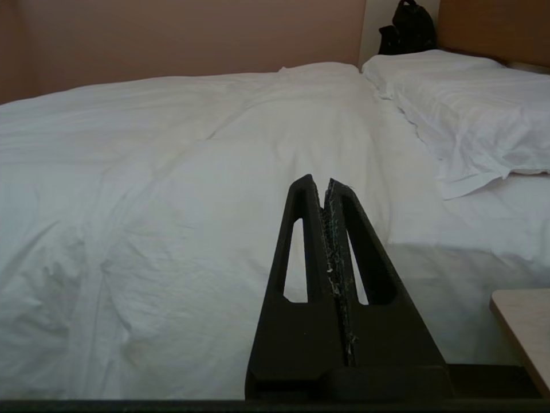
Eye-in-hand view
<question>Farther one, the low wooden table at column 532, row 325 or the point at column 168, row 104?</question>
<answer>the point at column 168, row 104</answer>
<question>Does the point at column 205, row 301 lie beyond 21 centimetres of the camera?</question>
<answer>yes</answer>
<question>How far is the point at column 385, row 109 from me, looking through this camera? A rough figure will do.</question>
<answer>~114 centimetres</answer>
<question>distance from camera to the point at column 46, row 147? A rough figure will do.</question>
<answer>~91 centimetres</answer>
